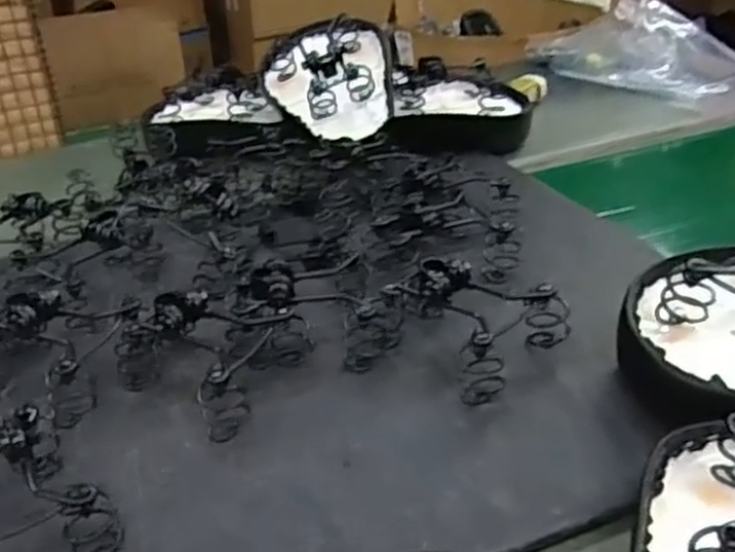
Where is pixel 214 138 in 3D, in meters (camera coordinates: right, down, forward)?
(-0.242, -0.216, 1.183)

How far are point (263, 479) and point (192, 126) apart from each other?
0.722 m

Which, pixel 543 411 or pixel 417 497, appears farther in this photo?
pixel 543 411

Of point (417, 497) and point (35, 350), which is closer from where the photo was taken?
point (417, 497)

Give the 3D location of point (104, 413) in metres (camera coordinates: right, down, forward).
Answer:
(-0.257, 0.135, 0.714)

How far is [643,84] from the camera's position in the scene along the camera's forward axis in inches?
61.20

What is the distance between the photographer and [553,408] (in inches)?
27.99

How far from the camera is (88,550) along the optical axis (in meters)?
0.552

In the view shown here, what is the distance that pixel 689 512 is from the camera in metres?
0.542

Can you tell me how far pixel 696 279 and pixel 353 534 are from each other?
0.379 metres

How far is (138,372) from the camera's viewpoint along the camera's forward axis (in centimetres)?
75.1

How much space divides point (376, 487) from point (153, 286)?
17.20 inches

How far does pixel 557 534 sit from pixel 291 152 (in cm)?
65.7

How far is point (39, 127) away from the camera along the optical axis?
2.156 meters

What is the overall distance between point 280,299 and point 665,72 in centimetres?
108.3

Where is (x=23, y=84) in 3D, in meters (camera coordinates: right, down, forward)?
(-0.975, -0.540, 2.093)

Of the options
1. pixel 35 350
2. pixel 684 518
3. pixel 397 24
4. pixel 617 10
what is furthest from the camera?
pixel 397 24

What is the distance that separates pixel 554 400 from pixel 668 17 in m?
1.061

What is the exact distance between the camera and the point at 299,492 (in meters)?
0.617

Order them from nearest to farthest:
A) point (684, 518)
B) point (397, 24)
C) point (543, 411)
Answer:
point (684, 518) < point (543, 411) < point (397, 24)

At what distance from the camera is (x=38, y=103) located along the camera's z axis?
2140 mm

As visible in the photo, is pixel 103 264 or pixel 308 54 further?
pixel 308 54

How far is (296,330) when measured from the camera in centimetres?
75.9
